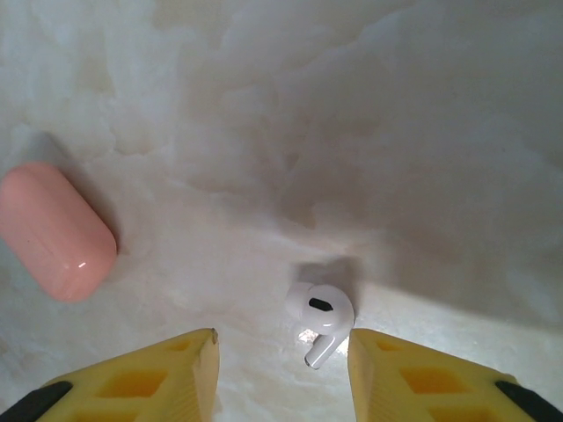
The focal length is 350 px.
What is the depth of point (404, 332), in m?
0.110
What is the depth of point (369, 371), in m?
0.072
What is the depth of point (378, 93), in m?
0.096
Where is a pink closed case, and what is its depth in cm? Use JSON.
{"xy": [54, 230], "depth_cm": 13.7}
